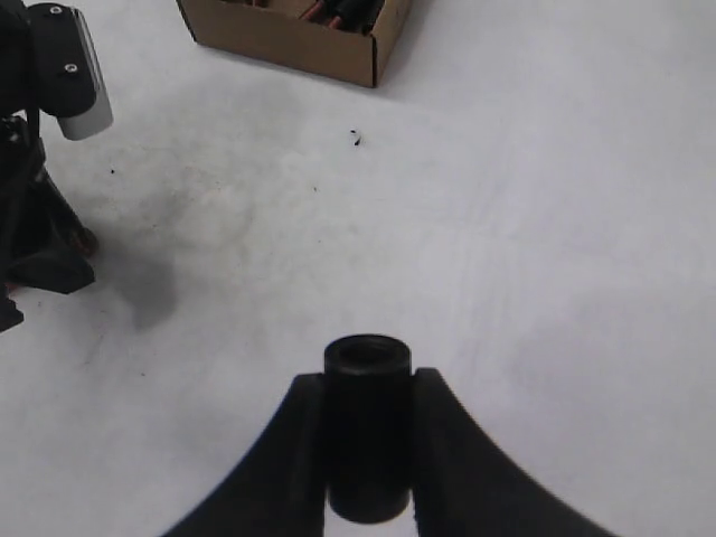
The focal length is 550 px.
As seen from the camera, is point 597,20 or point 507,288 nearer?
point 507,288

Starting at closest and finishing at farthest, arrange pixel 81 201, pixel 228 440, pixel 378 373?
pixel 378 373 → pixel 228 440 → pixel 81 201

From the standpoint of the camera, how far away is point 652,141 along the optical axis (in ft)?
1.21

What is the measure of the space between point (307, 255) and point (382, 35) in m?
0.16

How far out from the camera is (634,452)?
294 millimetres

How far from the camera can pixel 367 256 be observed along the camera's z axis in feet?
1.13

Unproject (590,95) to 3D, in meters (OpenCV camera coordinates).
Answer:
(0.157, -0.104, 0.384)

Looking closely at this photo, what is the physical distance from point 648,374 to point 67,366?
1.093 feet

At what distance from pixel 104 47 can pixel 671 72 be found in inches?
16.32

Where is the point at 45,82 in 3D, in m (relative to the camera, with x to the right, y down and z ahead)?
(-0.132, -0.067, 0.228)

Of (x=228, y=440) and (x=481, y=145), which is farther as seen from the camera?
(x=481, y=145)

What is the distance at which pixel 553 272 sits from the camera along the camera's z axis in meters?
0.34

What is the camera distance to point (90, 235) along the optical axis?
35.3 cm

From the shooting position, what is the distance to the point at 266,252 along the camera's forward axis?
1.140ft

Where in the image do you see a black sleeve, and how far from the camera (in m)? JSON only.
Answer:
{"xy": [368, 442], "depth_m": 0.101}

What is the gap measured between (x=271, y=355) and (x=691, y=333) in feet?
0.80

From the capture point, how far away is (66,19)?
242 mm

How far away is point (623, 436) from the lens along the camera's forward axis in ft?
0.97
